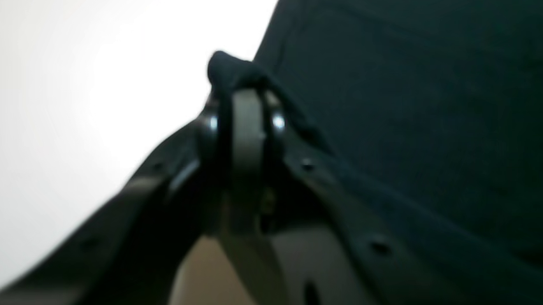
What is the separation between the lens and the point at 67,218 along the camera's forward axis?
7.31 inches

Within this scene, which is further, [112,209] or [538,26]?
[538,26]

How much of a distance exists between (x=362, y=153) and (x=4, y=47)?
10.95 inches

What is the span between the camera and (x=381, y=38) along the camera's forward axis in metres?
0.309

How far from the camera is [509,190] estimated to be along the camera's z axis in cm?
25.5

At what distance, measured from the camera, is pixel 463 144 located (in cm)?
26.6

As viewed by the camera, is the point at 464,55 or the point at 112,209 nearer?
the point at 112,209

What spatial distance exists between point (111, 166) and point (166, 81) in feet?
0.255

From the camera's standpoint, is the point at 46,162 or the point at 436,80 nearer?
the point at 46,162

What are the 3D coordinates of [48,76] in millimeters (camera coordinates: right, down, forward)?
(-162, -55, 233)

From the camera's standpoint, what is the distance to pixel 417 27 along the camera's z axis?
12.77 inches

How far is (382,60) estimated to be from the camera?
29.5cm

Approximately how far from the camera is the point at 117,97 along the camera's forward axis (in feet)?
0.765

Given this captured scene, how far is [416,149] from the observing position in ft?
0.836

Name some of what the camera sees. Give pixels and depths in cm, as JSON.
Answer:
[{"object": "T-shirt", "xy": [456, 92], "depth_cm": 28.8}]

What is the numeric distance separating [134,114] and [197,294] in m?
0.124

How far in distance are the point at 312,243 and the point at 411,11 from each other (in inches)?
12.64

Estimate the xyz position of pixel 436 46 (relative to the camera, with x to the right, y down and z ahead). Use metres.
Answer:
(0.142, -0.093, 0.312)
